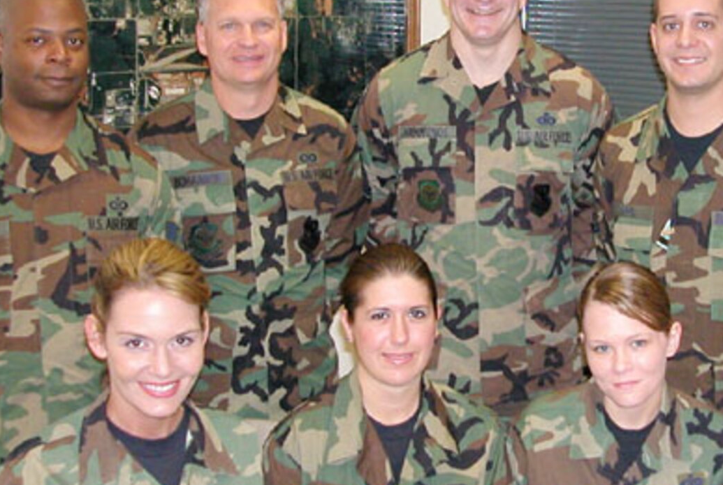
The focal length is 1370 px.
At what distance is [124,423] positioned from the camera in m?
2.46

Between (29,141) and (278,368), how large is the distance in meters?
0.85

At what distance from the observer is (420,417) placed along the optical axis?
2.72 metres

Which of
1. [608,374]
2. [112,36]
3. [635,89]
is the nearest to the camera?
[608,374]

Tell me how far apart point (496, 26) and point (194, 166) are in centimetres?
83

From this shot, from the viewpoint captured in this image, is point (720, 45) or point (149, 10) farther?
point (149, 10)

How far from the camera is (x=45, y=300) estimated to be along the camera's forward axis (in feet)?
10.4

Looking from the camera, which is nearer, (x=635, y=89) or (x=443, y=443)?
(x=443, y=443)

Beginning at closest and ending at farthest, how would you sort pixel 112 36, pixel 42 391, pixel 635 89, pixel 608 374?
1. pixel 608 374
2. pixel 42 391
3. pixel 112 36
4. pixel 635 89

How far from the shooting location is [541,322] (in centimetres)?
359

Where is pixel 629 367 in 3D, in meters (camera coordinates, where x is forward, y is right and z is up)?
(2.64, 0.52, -0.24)

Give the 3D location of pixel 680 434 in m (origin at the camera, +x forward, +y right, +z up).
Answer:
(2.68, 0.64, -0.38)

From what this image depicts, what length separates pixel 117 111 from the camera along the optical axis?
3791mm

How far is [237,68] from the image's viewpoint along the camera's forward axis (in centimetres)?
344

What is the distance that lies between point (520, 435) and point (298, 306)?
3.24 ft

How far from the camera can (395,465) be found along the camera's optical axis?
269 cm

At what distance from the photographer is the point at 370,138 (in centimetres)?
369

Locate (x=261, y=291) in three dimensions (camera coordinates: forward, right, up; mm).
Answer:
(3543, -254, -127)

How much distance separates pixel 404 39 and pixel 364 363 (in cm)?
229

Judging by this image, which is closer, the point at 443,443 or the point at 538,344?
the point at 443,443

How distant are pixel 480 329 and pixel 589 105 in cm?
65

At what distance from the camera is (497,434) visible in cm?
275

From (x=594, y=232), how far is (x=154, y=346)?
153 centimetres
